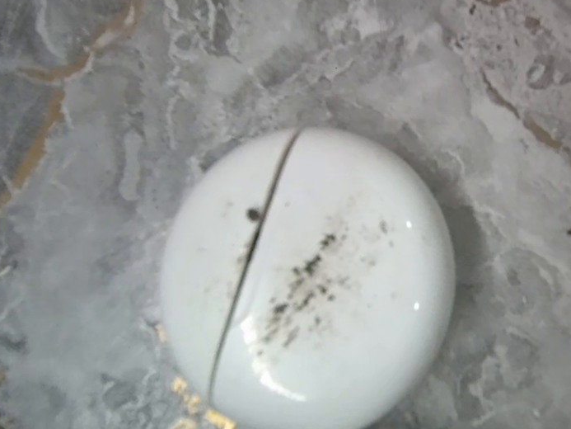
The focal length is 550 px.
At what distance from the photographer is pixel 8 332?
0.13 metres

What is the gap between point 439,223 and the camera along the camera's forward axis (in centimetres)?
9.0

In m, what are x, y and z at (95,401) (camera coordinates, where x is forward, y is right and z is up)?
(0.118, -0.033, -0.033)

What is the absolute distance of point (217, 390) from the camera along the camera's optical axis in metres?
0.09

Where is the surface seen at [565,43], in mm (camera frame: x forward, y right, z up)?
(105, 58, 34)

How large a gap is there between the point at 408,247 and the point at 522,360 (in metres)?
0.03

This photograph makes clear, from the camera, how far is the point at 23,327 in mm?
126

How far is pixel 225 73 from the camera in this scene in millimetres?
125

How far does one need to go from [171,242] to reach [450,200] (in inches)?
1.97

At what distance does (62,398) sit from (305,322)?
5.6 centimetres

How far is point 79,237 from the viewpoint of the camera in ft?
0.42

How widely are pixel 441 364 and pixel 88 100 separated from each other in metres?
0.09

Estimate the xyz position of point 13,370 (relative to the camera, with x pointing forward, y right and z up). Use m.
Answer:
(0.124, -0.048, -0.028)

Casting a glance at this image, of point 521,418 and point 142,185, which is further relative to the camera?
point 142,185

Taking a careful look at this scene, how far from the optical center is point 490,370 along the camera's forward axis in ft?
0.32

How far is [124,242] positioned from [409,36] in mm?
69

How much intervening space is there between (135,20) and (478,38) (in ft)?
0.24

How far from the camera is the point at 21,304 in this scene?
5.00 inches

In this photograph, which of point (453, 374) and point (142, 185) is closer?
point (453, 374)

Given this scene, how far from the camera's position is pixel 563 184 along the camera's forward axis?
9.9 cm
